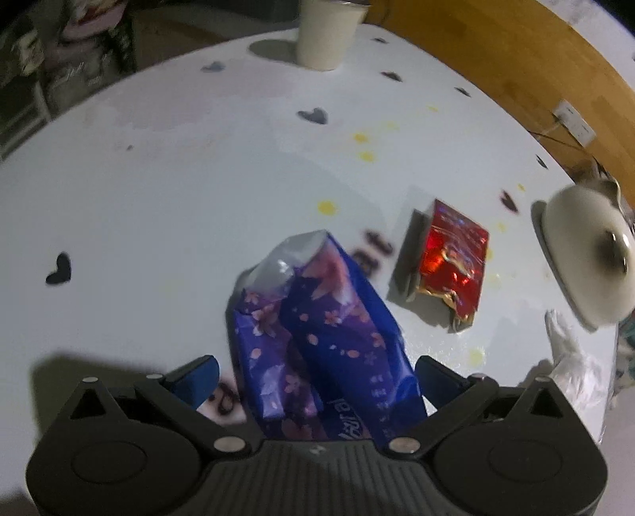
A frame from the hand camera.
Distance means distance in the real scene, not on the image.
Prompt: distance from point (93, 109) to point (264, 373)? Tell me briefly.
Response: approx 32.8 centimeters

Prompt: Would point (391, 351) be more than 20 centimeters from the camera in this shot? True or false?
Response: False.

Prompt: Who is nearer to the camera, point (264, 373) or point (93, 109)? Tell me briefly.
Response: Looks like point (264, 373).

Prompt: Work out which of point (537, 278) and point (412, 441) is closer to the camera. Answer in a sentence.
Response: Point (412, 441) sits closer.

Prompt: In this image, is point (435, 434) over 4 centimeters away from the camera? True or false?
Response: True.

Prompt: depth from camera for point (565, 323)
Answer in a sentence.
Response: It's roughly 23.3 centimeters from the lens.

